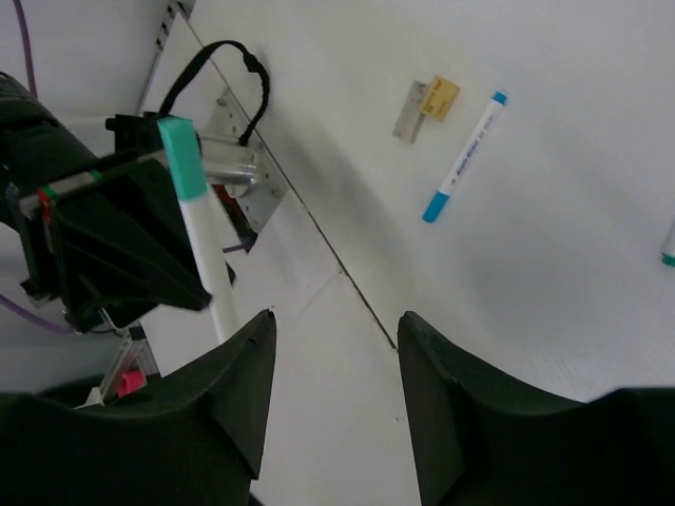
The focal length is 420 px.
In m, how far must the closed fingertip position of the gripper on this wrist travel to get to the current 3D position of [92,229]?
0.13

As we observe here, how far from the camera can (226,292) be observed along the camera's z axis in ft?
0.64

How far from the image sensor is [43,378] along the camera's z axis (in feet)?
4.97

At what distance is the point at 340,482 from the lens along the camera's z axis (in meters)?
0.48

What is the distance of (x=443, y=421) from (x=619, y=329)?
0.888 feet

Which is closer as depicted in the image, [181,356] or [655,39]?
[655,39]

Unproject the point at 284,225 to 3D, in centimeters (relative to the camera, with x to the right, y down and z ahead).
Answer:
(-7.6, -4.1, 51.8)

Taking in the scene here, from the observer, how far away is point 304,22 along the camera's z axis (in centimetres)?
47.8

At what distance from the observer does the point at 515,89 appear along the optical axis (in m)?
0.33

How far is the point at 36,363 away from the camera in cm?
143.1

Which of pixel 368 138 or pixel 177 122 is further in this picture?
pixel 368 138

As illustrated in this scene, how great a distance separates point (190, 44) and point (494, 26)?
1.624ft

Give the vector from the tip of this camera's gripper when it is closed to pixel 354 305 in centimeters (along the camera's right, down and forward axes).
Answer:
(1.3, 2.9, 30.2)

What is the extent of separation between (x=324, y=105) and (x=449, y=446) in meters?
0.44

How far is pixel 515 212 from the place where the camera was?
0.33m

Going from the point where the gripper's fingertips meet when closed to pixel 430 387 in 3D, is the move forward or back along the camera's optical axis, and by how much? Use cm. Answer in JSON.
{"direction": "back", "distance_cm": 5.3}

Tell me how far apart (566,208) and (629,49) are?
0.11 meters

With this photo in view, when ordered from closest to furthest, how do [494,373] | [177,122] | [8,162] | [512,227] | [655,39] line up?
[494,373]
[177,122]
[8,162]
[655,39]
[512,227]

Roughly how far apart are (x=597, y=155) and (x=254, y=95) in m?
0.42

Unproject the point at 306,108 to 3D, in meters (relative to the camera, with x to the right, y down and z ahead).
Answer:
(-0.045, -0.176, 0.485)

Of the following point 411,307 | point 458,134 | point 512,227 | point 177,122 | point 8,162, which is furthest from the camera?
point 411,307

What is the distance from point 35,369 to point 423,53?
1689mm

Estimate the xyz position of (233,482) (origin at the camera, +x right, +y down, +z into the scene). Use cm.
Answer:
(-2.3, 4.7, 8.6)

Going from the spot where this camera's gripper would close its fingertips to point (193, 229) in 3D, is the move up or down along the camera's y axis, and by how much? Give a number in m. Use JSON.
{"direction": "up", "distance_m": 0.034}

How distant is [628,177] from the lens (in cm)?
28.1

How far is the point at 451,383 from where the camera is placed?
0.270 ft
